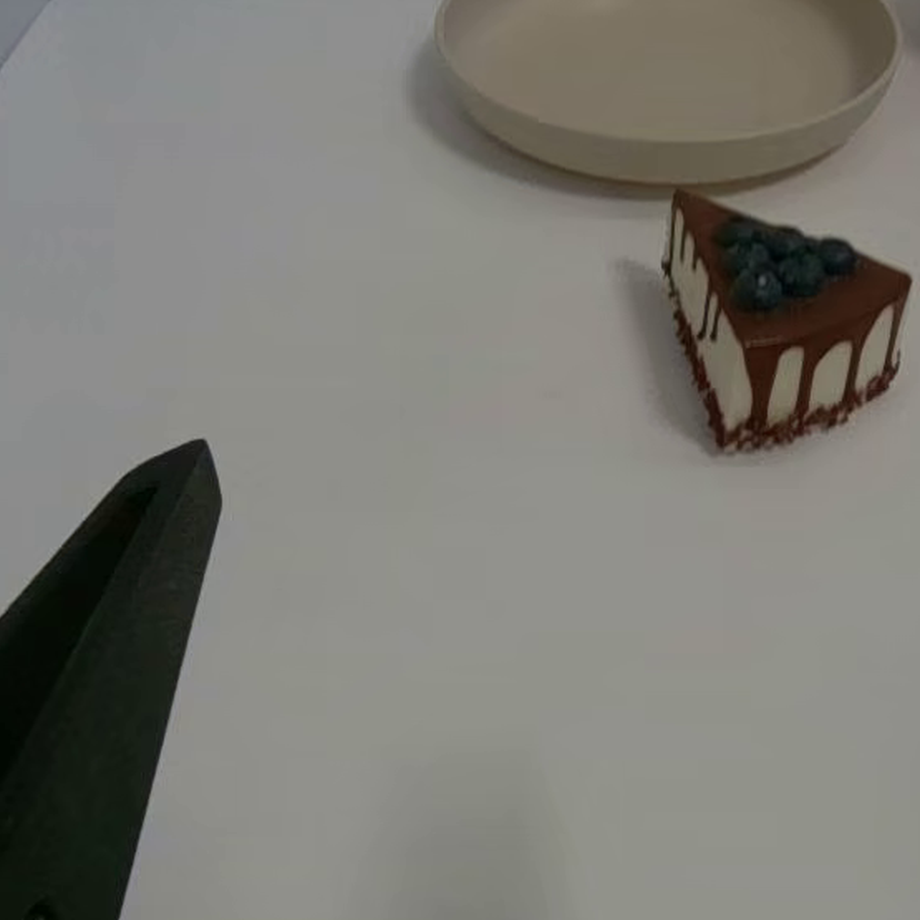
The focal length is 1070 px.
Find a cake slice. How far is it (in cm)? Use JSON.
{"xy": [793, 305], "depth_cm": 32.5}
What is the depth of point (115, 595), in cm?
9.2
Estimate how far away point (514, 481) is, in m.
0.343
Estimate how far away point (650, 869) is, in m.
0.257
